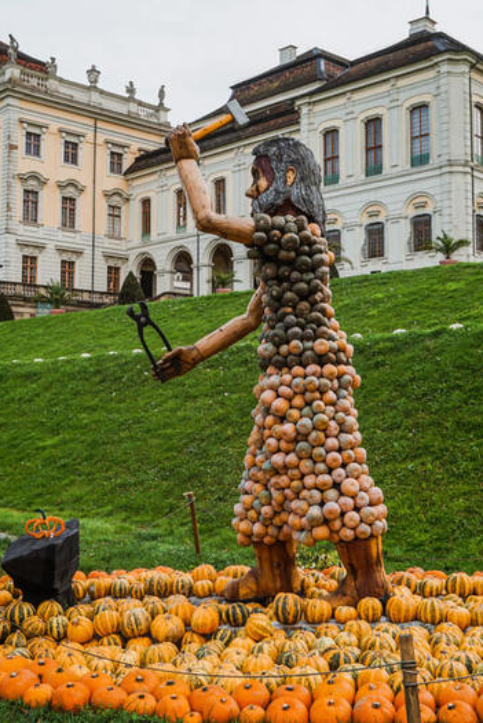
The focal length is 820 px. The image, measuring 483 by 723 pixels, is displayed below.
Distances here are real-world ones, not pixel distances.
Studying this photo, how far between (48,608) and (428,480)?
4.62 metres

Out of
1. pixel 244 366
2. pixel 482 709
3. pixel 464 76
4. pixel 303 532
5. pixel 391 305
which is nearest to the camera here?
pixel 482 709

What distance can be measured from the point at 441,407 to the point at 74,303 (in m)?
32.5

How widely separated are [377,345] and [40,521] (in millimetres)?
7846

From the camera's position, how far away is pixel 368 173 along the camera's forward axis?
35325 mm

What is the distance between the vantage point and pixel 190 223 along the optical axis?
1742 inches

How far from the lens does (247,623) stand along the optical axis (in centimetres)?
459

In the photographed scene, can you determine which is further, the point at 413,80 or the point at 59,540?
the point at 413,80

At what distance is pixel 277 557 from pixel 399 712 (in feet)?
5.34

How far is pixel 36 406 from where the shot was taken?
1504 cm

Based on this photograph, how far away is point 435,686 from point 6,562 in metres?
2.66

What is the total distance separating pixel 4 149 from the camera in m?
43.7

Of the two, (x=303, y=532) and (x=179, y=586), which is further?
(x=179, y=586)

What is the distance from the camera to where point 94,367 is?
16.0m

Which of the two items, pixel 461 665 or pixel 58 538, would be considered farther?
pixel 58 538

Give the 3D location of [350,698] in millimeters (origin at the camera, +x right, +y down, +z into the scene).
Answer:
(459, 1428, 3525)

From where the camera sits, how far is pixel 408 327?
564 inches

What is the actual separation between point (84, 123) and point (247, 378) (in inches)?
1497

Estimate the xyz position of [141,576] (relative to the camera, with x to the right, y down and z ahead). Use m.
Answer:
(-0.69, 1.48, 5.68)

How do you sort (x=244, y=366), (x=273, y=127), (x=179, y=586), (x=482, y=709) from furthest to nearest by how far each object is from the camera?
(x=273, y=127) > (x=244, y=366) > (x=179, y=586) > (x=482, y=709)

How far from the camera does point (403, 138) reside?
33901 mm

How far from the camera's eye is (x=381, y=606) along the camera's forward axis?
4696mm

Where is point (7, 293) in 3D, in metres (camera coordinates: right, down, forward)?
(-10.75, -3.13, 37.44)
